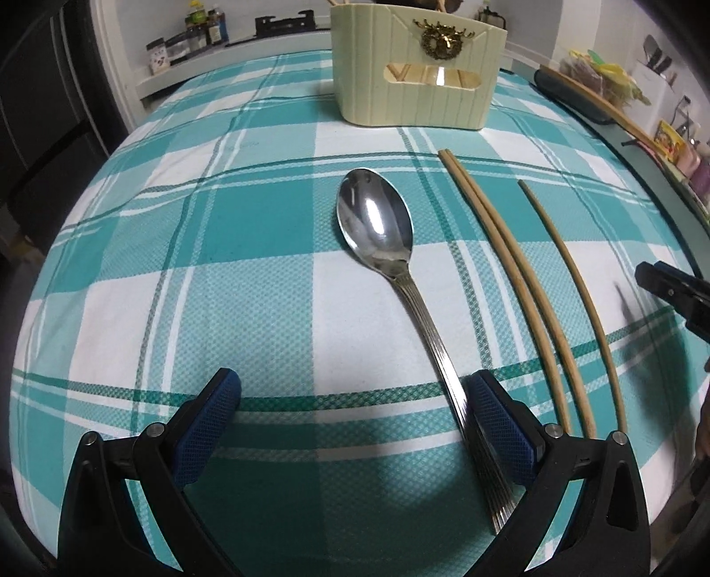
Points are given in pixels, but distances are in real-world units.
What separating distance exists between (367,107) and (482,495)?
0.288 metres

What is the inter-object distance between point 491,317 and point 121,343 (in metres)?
0.207

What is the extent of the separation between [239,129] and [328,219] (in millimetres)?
182

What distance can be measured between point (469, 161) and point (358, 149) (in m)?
0.095

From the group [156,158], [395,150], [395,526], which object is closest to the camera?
[395,526]

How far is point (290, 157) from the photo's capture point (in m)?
0.199

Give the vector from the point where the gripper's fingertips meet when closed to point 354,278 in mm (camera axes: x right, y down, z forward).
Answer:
(1, -43, 8)

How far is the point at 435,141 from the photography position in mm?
215

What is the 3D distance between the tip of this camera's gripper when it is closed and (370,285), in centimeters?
4.1

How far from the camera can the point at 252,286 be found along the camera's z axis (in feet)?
0.449

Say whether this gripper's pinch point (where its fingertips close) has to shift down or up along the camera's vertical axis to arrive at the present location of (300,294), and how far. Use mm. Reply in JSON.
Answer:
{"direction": "up", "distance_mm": 34}

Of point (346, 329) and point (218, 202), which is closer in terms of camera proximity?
point (346, 329)

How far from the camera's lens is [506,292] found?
0.436ft

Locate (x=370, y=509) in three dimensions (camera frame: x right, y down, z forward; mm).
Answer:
(7, 85, 84)

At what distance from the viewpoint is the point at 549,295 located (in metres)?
0.133

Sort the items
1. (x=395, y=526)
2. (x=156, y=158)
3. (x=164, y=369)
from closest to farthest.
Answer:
(x=395, y=526) < (x=164, y=369) < (x=156, y=158)

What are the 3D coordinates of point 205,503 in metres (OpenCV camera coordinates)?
(-0.064, 0.091, 0.080)

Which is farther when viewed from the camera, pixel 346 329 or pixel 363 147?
pixel 363 147

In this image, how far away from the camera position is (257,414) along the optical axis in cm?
10.4

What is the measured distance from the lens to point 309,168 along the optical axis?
0.621ft

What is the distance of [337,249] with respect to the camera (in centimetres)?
14.9

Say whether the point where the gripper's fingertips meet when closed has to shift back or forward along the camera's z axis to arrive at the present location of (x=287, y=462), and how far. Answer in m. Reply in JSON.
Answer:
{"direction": "back", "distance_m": 0.037}

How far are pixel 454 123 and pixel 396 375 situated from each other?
0.253m

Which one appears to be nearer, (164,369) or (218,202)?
(164,369)

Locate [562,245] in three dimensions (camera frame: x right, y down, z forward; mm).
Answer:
(149, -34, 150)

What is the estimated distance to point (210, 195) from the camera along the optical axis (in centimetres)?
17.7

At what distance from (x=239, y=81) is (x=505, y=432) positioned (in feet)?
1.908
